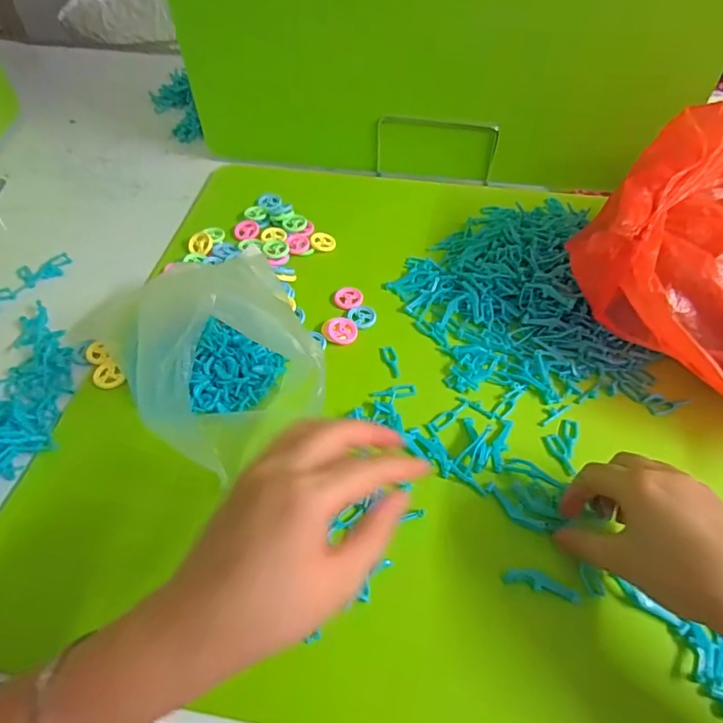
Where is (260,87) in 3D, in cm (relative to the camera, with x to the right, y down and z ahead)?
(-12.8, -34.8, 63.2)

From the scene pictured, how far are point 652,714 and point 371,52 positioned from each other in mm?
748

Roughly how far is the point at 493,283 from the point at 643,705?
354mm

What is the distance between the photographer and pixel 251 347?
0.457 m

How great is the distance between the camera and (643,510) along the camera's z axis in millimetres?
294

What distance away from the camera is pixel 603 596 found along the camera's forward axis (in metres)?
0.342

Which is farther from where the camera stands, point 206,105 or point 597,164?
point 597,164

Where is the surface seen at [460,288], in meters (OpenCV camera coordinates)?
(0.101, -0.075, 0.508)

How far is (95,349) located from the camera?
18.43 inches

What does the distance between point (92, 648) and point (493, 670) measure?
24.1 centimetres

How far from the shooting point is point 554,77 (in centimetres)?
70.9

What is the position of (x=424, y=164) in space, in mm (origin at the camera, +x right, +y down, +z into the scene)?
(81, -251, 633)

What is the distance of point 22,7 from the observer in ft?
4.044

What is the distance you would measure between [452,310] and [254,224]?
25.4cm

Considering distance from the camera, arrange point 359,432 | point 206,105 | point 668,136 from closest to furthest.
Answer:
1. point 359,432
2. point 668,136
3. point 206,105

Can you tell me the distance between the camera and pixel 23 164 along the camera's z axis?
2.117 ft

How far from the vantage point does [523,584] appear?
35.0 cm

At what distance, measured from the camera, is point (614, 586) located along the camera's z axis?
348 millimetres

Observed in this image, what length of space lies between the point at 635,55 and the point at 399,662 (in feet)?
2.513

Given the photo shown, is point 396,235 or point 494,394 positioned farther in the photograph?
point 396,235

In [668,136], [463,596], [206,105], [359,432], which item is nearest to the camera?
[359,432]

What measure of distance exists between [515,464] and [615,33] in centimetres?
61.3

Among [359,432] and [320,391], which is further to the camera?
[320,391]
